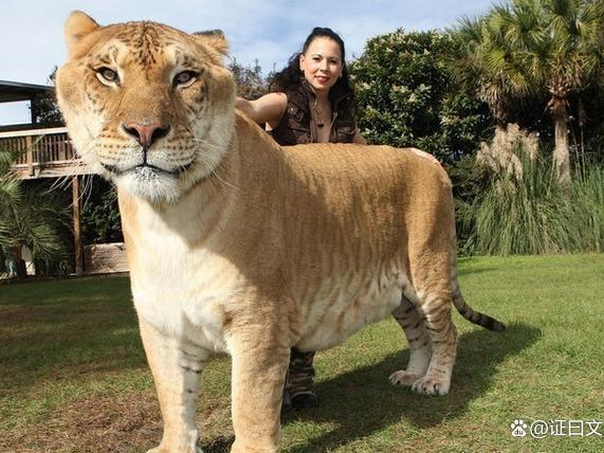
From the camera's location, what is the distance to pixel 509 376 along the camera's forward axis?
443 cm

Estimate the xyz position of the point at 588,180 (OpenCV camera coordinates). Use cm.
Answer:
(648, -104, 1581)

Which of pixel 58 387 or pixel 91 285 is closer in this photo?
pixel 58 387

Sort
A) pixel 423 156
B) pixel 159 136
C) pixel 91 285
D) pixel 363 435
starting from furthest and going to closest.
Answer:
pixel 91 285, pixel 423 156, pixel 363 435, pixel 159 136

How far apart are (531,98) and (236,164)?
58.1 feet

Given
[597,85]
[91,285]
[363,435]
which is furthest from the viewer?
[597,85]

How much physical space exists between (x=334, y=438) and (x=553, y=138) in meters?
18.1

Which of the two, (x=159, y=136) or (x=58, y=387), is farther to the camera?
(x=58, y=387)

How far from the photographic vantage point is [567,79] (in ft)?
57.3

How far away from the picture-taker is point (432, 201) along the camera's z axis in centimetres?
425

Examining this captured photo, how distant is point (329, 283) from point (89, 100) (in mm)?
1517

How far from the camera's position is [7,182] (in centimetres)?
1555

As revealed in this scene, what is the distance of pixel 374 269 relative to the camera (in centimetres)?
386

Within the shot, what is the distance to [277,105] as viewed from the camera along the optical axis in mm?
4296

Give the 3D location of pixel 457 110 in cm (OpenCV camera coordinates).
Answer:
(421, -314, 1893)

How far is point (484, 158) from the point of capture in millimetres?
16553

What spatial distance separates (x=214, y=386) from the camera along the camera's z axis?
459 cm

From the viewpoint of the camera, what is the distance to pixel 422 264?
414cm

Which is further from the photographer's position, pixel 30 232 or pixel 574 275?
pixel 30 232

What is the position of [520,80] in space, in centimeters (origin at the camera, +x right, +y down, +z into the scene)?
(560, -372, 1788)

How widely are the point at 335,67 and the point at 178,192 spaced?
86.4 inches

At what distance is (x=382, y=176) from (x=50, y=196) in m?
14.7

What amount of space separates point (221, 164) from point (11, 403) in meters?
2.43
